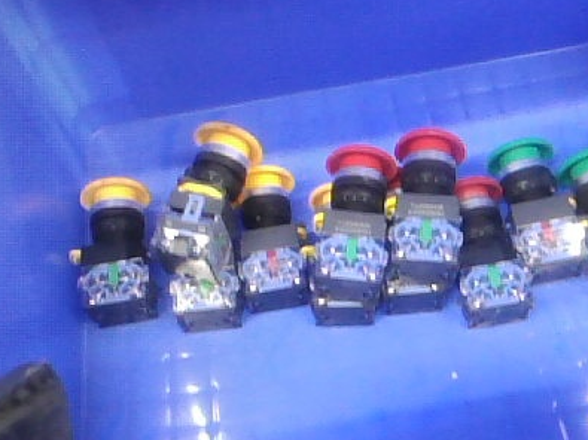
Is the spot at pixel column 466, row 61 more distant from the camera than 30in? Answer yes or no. no
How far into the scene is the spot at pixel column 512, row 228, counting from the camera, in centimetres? 38.6cm
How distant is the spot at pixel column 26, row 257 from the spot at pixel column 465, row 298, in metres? 0.215m
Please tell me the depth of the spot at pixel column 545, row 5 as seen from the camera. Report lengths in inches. 17.2in
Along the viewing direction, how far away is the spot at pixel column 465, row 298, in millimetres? 371mm
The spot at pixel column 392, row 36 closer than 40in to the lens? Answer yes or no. yes
